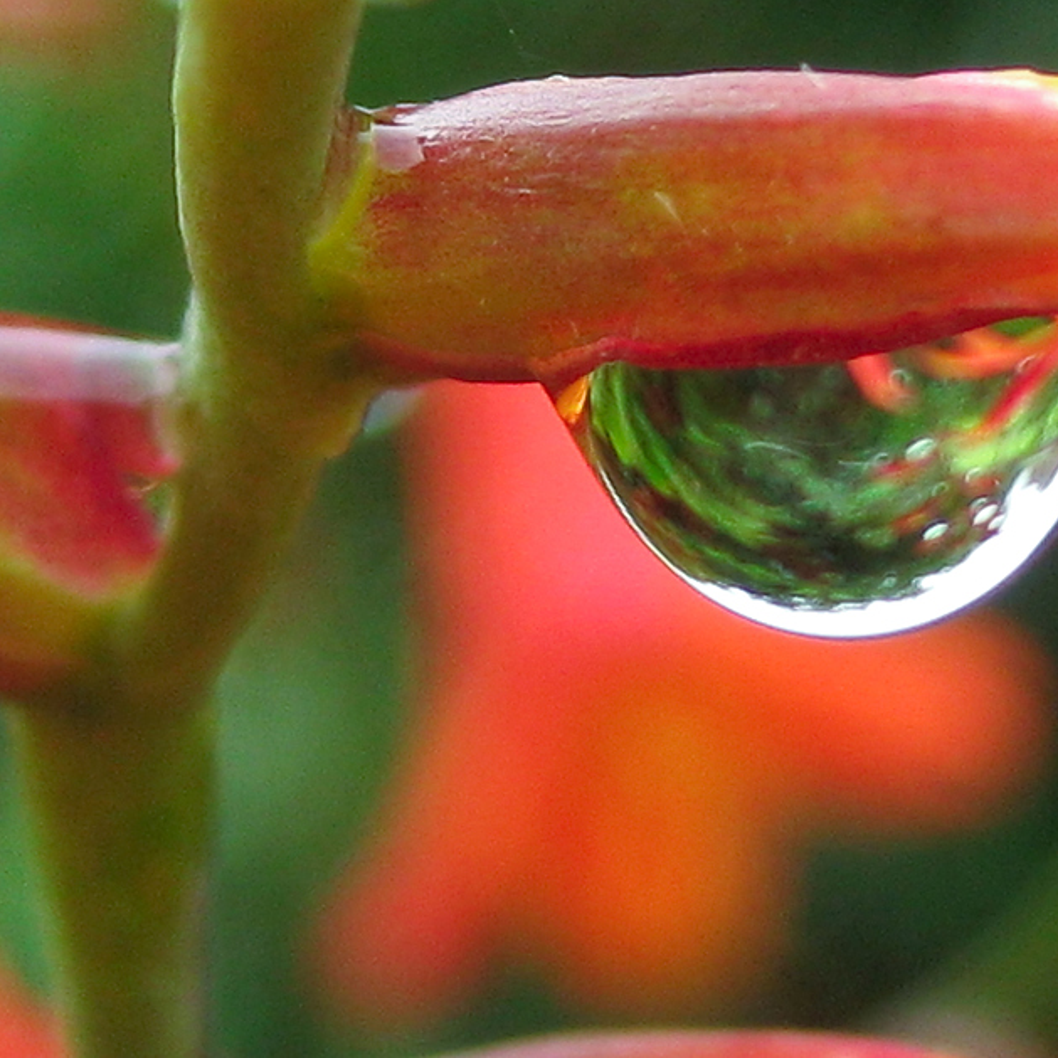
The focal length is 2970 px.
Prompt: What's the distance from my viewpoint to the blurred orange flower at (631, 747)? Roughly is fine. Say it as you would aloud.
Response: sixty-seven millimetres

